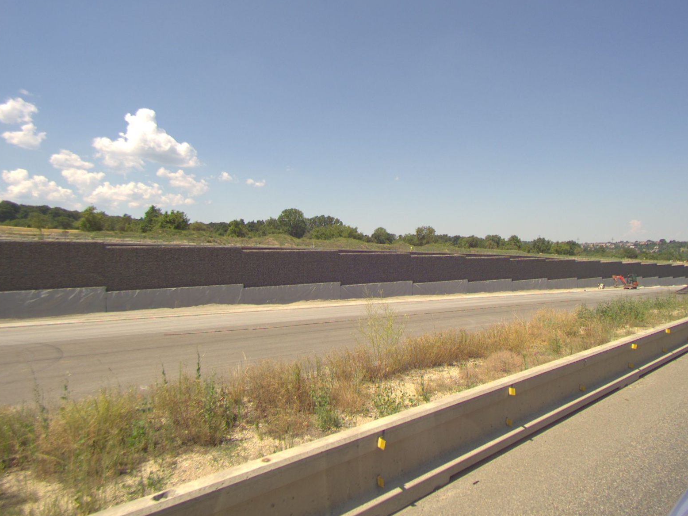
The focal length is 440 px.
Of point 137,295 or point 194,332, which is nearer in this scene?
point 194,332

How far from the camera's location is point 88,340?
19.0 meters

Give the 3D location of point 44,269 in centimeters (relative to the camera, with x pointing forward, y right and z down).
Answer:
(2915, -1921, 68)

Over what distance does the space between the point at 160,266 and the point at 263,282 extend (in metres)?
8.47

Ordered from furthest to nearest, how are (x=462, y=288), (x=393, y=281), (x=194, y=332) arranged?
(x=462, y=288) > (x=393, y=281) > (x=194, y=332)

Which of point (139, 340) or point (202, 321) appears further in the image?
point (202, 321)

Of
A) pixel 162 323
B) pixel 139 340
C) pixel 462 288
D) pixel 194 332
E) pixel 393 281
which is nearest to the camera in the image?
pixel 139 340

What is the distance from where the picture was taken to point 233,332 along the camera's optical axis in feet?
69.4

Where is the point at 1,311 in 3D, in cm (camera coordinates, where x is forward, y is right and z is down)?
(2763, -2070, 310)

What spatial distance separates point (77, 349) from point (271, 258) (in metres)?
22.4

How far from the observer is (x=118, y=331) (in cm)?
2131

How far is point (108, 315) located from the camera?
27821 mm

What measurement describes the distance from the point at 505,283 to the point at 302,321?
4205 centimetres

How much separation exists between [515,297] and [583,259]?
1511 inches

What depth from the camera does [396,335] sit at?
19.8 metres

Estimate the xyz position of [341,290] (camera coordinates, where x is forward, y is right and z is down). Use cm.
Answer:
(4278, -24, 302)

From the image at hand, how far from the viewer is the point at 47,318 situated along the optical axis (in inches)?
1029

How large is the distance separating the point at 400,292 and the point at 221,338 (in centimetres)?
3060

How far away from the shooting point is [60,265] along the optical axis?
29.7m

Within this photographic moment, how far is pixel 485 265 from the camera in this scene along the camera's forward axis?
5714 centimetres

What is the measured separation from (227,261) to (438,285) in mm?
25615

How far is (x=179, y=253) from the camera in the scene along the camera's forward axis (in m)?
34.1
